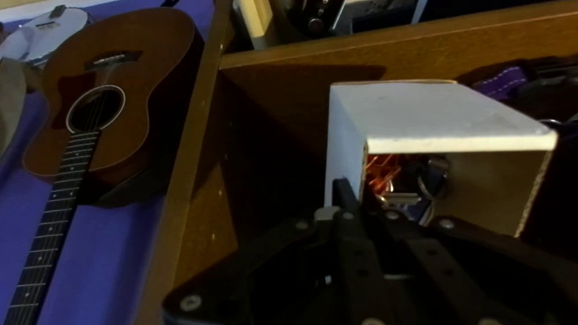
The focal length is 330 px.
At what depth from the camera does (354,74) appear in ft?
0.820

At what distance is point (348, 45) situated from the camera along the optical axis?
0.232 meters

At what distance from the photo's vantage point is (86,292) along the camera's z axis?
614mm

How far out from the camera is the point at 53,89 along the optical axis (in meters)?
0.739

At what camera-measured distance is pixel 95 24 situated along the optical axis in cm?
82.3

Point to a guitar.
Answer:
[127,49]

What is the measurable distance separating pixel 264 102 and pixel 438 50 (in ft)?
0.442

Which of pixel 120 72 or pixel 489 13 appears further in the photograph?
pixel 120 72

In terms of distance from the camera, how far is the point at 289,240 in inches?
4.33

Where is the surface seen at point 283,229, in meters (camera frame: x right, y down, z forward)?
(-0.002, 0.023, 0.117)

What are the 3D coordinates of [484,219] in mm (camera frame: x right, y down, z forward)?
(113, 33, 194)

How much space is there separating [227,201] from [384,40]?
158 millimetres

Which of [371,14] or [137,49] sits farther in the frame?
[137,49]

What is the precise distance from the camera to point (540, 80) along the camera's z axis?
0.736ft

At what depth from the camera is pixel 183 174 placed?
0.655 ft

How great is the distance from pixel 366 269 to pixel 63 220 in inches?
23.78

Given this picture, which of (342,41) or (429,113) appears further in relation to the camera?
(342,41)

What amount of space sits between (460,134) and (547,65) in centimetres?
14.4
